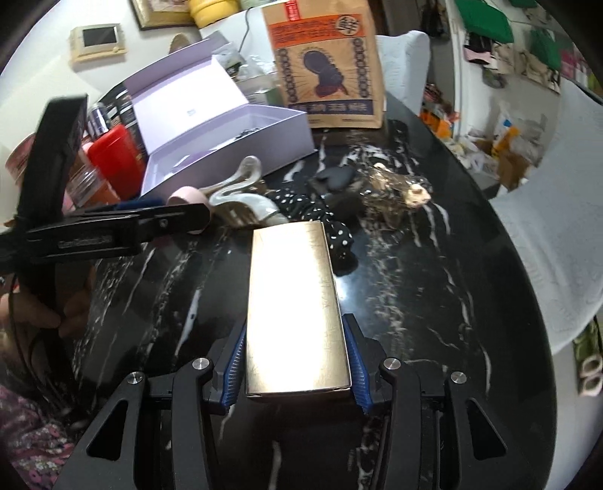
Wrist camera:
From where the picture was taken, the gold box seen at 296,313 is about 0.10 m away.
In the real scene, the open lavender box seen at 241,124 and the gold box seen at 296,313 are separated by 0.44 m, point to point.
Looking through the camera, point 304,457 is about 0.09 m away.
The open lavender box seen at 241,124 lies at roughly 0.41 m from the camera.
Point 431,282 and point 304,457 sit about 0.13 m from each other.
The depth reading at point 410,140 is 0.27 m.
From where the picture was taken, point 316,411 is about 0.11 m away.
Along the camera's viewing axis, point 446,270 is 0.14 m out.
